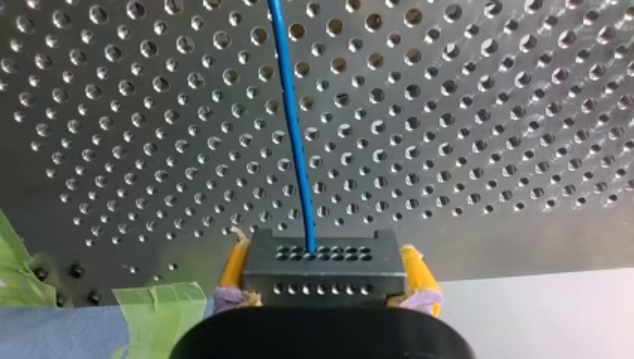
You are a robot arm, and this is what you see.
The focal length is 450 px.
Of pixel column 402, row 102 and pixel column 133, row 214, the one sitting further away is pixel column 133, row 214.
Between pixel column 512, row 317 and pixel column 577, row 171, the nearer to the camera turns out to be pixel column 577, row 171.
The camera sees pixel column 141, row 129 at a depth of 270 mm.
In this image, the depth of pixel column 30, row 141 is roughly 277 mm.
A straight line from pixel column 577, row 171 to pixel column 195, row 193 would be 246 mm long.
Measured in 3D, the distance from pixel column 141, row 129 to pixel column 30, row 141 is 71 mm.
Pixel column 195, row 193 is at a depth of 298 mm.
